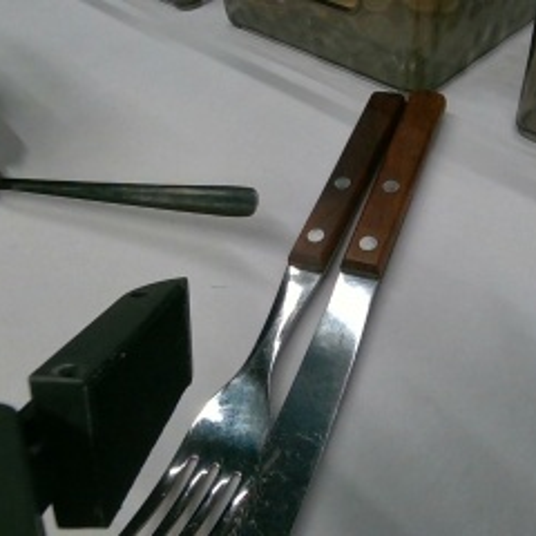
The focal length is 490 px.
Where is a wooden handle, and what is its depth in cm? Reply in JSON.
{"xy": [340, 199], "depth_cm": 17.2}
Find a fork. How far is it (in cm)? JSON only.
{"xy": [215, 461], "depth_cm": 12.7}
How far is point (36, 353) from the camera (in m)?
0.156
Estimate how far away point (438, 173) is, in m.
0.189
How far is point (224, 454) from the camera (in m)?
0.128
